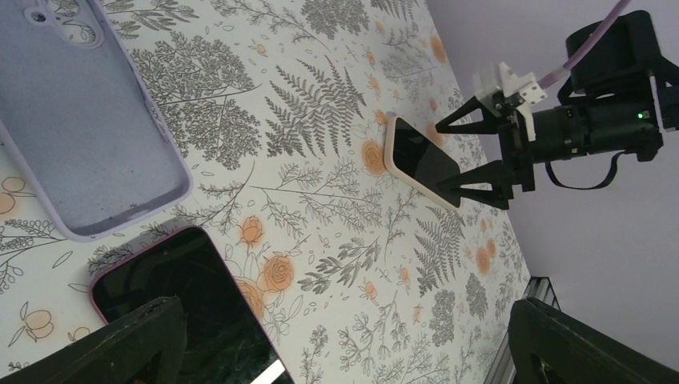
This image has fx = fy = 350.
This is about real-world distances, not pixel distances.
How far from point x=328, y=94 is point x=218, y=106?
12.5 centimeters
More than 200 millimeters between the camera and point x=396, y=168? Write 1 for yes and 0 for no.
1
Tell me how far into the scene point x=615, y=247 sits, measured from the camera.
58.1 centimeters
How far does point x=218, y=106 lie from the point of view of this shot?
26.5 centimeters
